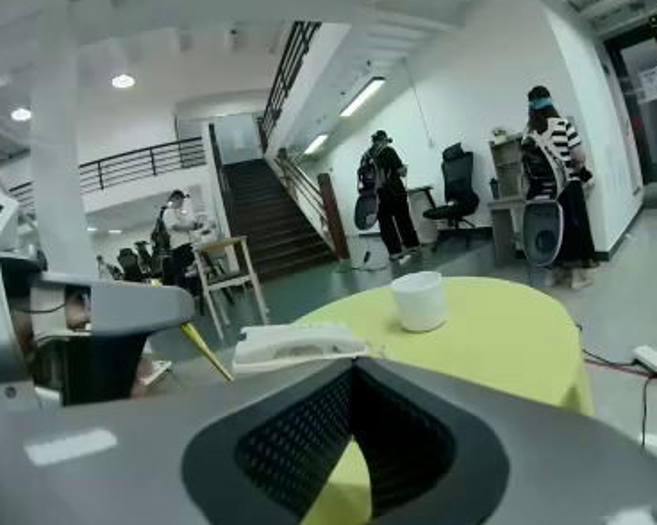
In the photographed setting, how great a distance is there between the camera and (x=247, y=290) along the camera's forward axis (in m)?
3.506

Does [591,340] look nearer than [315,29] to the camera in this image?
Yes

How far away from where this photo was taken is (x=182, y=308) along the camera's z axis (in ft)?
0.618

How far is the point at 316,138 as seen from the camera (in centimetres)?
557.8

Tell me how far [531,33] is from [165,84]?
879.8 centimetres

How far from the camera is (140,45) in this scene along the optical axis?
16.135 ft

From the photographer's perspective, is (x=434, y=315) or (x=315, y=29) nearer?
(x=434, y=315)

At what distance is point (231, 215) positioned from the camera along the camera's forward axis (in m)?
3.545

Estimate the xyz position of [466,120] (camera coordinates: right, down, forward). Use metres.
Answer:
(1.640, -1.668, 2.666)

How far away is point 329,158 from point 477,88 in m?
4.465

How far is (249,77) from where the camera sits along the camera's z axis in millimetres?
7025

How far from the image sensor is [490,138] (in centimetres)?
247.4

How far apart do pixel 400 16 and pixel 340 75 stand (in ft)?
5.052

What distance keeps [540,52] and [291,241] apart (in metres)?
4.197

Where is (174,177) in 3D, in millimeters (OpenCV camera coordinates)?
(-4373, -2257, 6835)

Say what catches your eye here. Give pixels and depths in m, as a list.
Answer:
- small cup (418, 300): 0.493 m

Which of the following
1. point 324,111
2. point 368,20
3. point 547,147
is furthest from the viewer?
point 324,111

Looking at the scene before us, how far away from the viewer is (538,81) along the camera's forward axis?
1.750 meters
